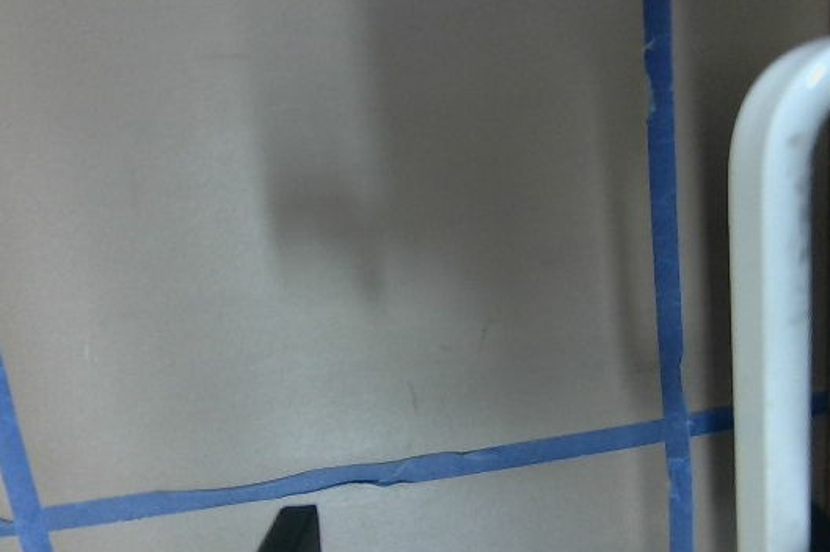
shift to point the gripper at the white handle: right by 0.057 metres, then up by 0.091 metres
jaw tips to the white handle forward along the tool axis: 0.016 metres
